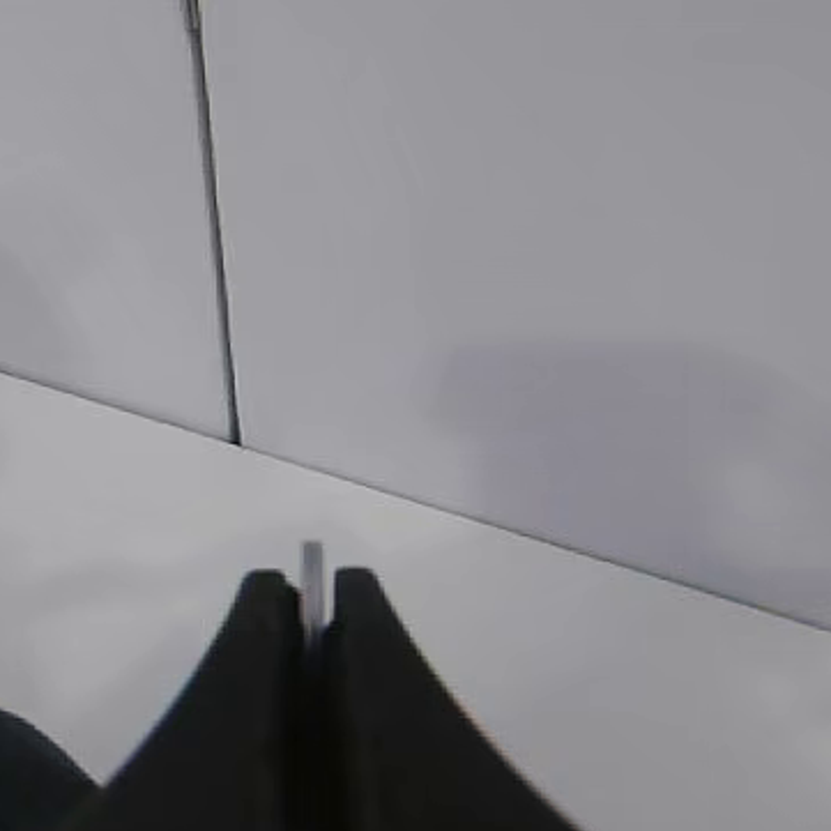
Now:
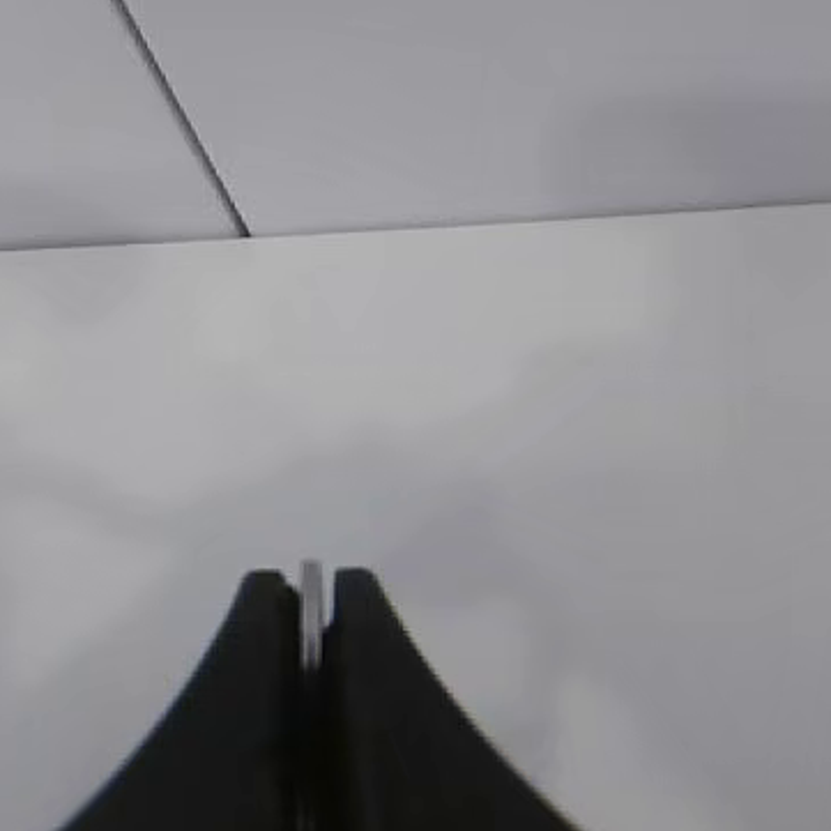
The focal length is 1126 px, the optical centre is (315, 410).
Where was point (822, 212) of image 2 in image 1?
[691, 596]
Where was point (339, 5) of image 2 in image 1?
[391, 331]
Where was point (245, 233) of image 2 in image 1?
[236, 441]
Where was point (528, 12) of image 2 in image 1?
[527, 388]
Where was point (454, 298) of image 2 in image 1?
[399, 564]
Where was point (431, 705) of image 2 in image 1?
on the gripper
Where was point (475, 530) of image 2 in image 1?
hidden
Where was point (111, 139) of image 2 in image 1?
[166, 345]
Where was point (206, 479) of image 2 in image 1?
[158, 651]
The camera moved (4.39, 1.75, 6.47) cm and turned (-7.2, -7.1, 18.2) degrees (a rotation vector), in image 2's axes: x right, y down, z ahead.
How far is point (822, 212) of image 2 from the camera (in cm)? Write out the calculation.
Same point in image 1: (691, 596)
Lens distortion: small
Corrected for the turn = (691, 596) rotated by (7.2, 7.1, -18.2) degrees = (868, 306)
Parallax in y = 306 − 212 = 94 px
Pixels from centre = 306 − 410 = -104 px
Depth = (focal length × move down − pixels from centre × move ahead) / parallax = (1126 × 1.75 − (-104) × 6.47) / 94 = (1970.5 − (-672.88)) / 94 = 2643.38 / 94 = 28.1 cm
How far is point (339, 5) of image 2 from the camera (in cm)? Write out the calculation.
Same point in image 1: (391, 331)
Lens distortion: small
Corrected for the turn = (391, 331) rotated by (7.2, 7.1, -18.2) degrees = (481, 144)
Parallax in x = 481 − 339 = 142 px
Pixels from centre = 481 − 315 = 166 px
Depth = (focal length × move right − pixels from centre × move ahead) / parallax = (1126 × 4.39 − 166 × 6.47) / 142 = (4943.14 − 1074.02) / 142 = 3869.12 / 142 = 27.2 cm
